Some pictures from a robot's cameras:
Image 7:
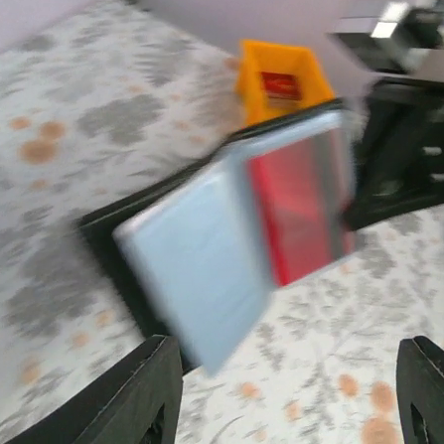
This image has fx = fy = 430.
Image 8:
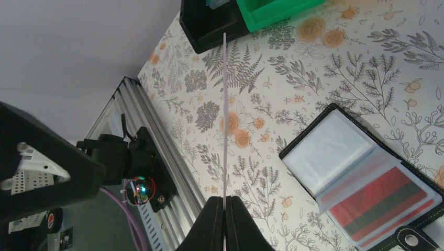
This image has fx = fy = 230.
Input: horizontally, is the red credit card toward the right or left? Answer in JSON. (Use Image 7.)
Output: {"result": "right"}
